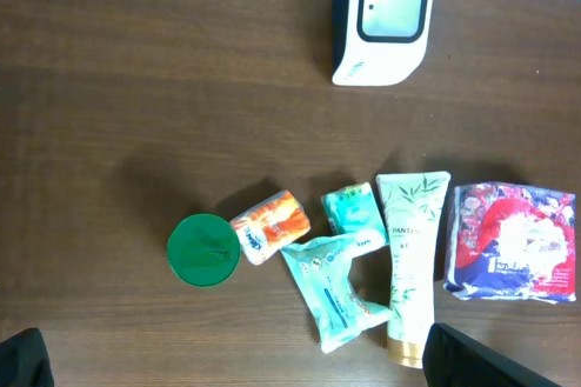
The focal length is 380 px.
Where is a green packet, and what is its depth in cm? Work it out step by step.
Location: (320, 259)
Endpoints: (317, 238), (357, 335)
Apparent span = √((357 - 317)² + (335 - 238)²) = 105 px
True span ≈ 11.0 cm
Depth = focal length · true span / apparent span = 380 · 11.0 / 105 = 39.8 cm
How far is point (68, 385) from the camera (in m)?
0.400
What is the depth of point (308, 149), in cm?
44.4
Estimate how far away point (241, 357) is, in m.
0.425
